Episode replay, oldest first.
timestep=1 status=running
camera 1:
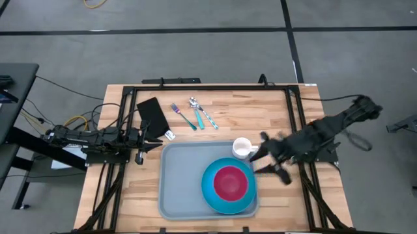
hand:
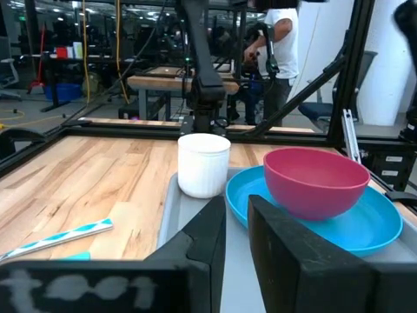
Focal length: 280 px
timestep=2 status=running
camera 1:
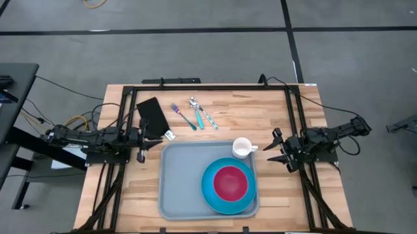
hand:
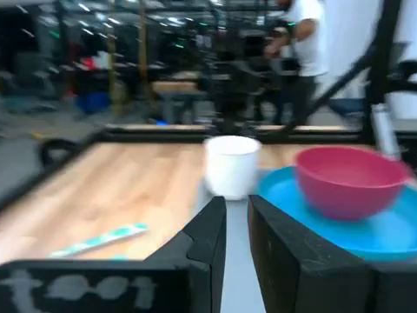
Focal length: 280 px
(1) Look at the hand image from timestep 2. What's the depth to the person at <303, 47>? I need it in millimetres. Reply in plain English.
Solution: Maybe 2188 mm.
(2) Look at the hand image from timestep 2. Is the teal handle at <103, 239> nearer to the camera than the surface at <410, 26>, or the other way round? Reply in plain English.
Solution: The teal handle at <103, 239> sits closer.
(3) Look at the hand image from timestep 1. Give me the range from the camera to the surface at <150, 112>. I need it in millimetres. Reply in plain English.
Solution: Depth: 2312 mm.
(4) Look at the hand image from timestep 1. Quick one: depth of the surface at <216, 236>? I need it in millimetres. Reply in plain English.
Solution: Estimated at 71 mm.
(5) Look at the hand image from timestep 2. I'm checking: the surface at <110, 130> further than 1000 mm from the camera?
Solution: no
